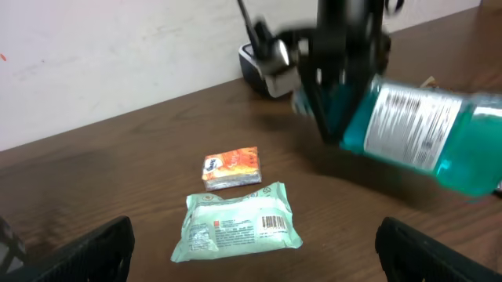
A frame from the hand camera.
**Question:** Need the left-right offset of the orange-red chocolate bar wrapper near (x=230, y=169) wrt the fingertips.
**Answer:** left 1.1 inches

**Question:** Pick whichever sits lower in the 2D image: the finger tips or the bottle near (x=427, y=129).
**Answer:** the finger tips

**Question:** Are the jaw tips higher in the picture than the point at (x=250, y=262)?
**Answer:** yes

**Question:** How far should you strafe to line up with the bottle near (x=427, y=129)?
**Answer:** right 5.5 inches

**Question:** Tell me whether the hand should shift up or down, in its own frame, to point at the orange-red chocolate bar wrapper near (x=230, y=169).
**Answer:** down

